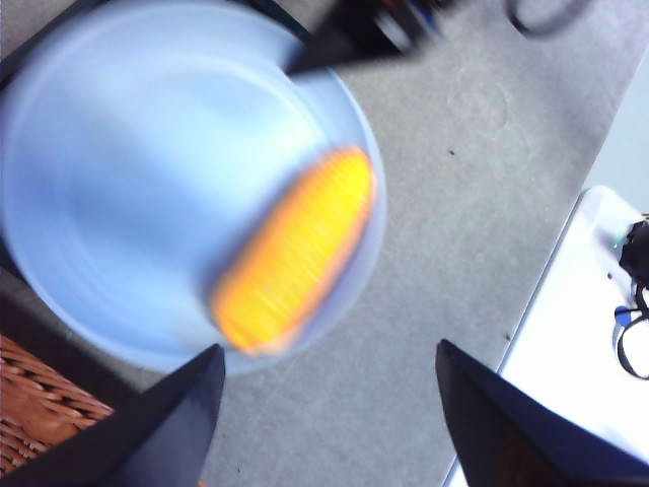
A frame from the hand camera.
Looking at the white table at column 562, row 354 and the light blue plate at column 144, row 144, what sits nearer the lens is the light blue plate.
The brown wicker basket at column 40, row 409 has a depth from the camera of 23 cm.
